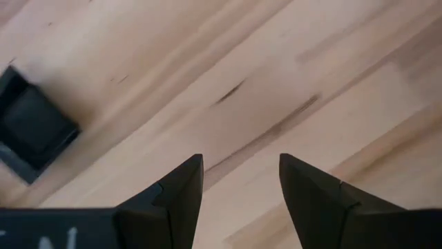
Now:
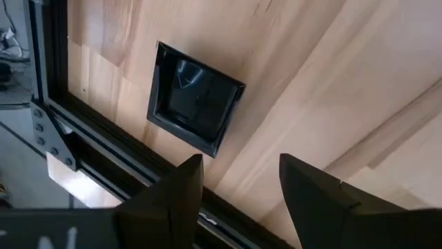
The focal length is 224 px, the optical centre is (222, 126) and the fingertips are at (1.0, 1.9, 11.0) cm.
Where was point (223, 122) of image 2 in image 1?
[55, 153]
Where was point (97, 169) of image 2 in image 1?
out of view
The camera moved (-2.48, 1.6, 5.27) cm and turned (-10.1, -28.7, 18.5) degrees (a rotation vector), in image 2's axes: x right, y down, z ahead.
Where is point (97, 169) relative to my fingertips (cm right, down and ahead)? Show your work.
Match in image 1: out of view, so can't triangulate
Depth by eye: about 24.4 cm
Right of the camera: about -13.8 cm
Down from the camera: about 4.7 cm
From the fingertips = (right, down, depth) - fingertips = (-13.8, 4.7, 24.4) - (1.0, 1.9, 11.0) = (-14.8, 2.8, 13.4) cm
Between the fingers? no
